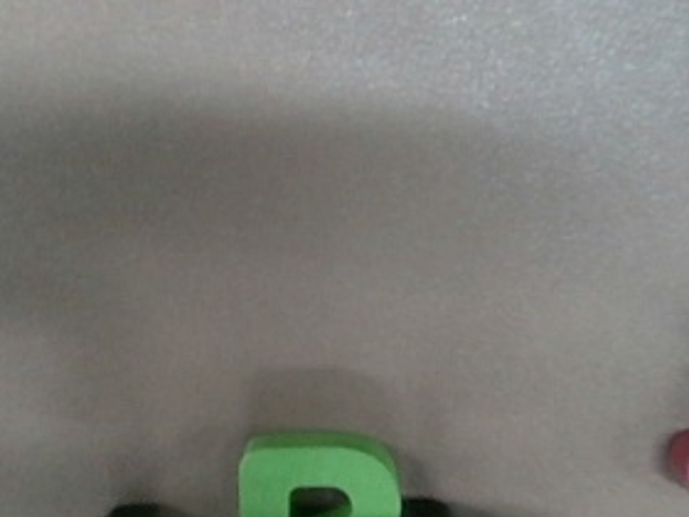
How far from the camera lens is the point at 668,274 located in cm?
14.9

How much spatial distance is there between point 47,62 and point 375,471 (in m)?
0.079

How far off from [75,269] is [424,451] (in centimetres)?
6.2

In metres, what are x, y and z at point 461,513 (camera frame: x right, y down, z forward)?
(0.019, 0.041, 0.155)

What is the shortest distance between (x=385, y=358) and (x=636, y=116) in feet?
0.177

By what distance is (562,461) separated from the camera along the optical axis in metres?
0.154

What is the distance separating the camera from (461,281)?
0.489ft

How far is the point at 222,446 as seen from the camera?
15.3cm

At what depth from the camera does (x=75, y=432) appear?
152mm

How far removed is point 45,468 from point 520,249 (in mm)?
83

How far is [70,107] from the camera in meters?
0.144

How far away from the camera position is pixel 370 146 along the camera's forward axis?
0.477 feet

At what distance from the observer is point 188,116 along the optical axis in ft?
0.474

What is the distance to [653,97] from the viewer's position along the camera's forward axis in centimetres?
14.5

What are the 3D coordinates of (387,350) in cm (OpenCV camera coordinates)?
(0.7, 1.4, 15.1)

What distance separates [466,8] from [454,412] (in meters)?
0.063

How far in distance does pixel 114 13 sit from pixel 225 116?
23mm

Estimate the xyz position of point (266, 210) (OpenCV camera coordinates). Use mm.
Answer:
(-12, -8, 147)
